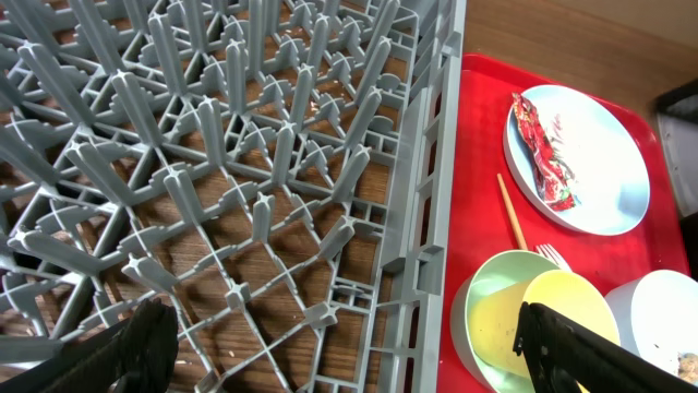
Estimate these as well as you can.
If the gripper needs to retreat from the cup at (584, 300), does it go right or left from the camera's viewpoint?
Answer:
Left.
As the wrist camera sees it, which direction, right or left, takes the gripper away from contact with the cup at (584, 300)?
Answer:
Left.
